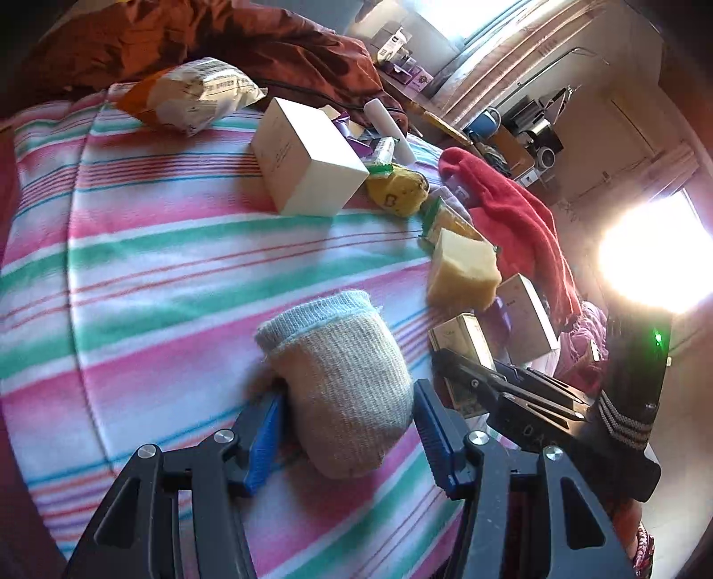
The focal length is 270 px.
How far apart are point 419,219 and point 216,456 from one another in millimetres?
297

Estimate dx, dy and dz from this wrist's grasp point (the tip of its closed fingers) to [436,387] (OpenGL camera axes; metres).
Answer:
(0.060, -0.020, -0.050)

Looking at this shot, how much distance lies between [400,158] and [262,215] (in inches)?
8.44

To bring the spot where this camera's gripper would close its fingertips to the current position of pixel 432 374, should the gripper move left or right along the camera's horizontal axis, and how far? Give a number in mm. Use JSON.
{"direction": "right", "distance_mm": 58}

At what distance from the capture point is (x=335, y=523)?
3.98 inches

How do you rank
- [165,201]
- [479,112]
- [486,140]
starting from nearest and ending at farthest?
1. [165,201]
2. [479,112]
3. [486,140]

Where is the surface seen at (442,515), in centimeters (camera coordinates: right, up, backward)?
(5.9, -13.3, -13.3)

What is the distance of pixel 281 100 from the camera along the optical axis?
0.548 ft

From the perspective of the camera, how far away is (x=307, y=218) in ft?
0.626

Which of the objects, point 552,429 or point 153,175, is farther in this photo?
point 153,175

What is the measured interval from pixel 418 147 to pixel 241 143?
15.77 inches

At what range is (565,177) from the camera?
1847 millimetres

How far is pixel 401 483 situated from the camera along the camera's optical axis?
0.132m

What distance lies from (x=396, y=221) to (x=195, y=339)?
21.8cm

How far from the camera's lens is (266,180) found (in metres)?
0.182

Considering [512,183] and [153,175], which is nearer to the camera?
[153,175]

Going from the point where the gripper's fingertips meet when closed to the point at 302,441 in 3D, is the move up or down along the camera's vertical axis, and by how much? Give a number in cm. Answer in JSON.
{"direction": "down", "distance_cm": 2.1}

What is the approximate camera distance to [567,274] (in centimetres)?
41.1

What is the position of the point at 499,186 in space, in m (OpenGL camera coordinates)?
(0.258, 0.214, -0.389)

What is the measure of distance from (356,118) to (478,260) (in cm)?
26.4

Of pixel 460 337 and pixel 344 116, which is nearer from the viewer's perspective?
pixel 460 337

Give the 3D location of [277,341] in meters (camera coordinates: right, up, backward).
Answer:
(-0.028, -0.012, -0.103)

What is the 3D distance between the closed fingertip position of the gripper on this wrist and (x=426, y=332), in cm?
9.5

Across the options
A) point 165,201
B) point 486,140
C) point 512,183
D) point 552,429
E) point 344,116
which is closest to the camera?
point 552,429

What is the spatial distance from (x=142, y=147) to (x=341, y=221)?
0.172 metres

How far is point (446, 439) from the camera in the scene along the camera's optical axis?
0.076 metres

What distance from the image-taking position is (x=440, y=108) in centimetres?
109.7
